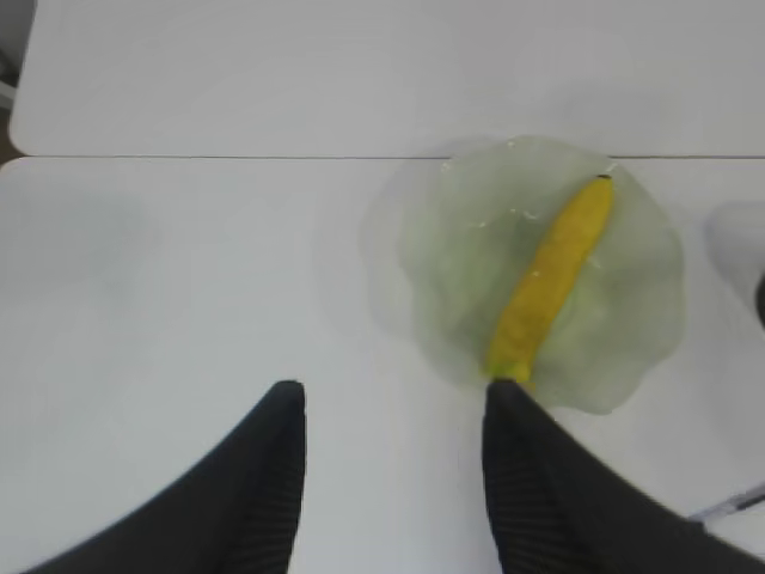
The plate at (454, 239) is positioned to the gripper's right.
